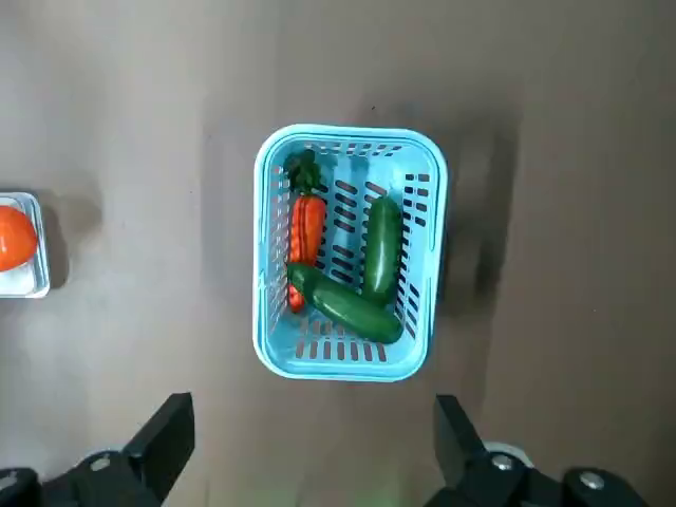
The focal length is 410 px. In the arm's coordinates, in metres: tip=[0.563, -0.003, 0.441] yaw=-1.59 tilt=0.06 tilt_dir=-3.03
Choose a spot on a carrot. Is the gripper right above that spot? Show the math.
Carrot: at (305, 228)
Going straight down, the gripper lands at: (332, 241)
Offset right in the picture ≈ -0.033 m
Offset up in the picture ≈ 0.022 m
Picture right, in the arm's axes = (cos(yaw), sin(yaw)) = (cos(-1.59), sin(-1.59)) = (-0.019, -1.000)
Picture up, in the arm's axes = (-sin(yaw), cos(yaw)) = (1.000, -0.019)
Move = offset right · picture right + offset up · picture up = -0.033 · (-0.019, -1.000) + 0.022 · (1.000, -0.019) = (0.023, 0.033) m
Target = tip + move = (0.563, -0.003) + (0.023, 0.033) = (0.586, 0.030) m
Distance to move = √(0.023² + 0.033²) = 0.040 m
Lined up (within 0.02 m)? 0.040 ≥ 0.02, so no
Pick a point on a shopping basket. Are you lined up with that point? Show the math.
Shopping basket: at (350, 254)
Going straight down, the gripper lands at: (332, 241)
Offset right in the picture ≈ 0.025 m
Offset up in the picture ≈ -0.019 m
Picture right, in the arm's axes = (cos(yaw), sin(yaw)) = (cos(-1.59), sin(-1.59)) = (-0.019, -1.000)
Picture up, in the arm's axes = (-sin(yaw), cos(yaw)) = (1.000, -0.019)
Move = offset right · picture right + offset up · picture up = 0.025 · (-0.019, -1.000) + (-0.019) · (1.000, -0.019) = (-0.019, -0.025) m
Target = tip + move = (0.563, -0.003) + (-0.019, -0.025) = (0.544, -0.028) m
Distance to move = √((-0.019)² + (-0.025)²) = 0.031 m
Lined up (within 0.02 m)? 0.031 ≥ 0.02, so no
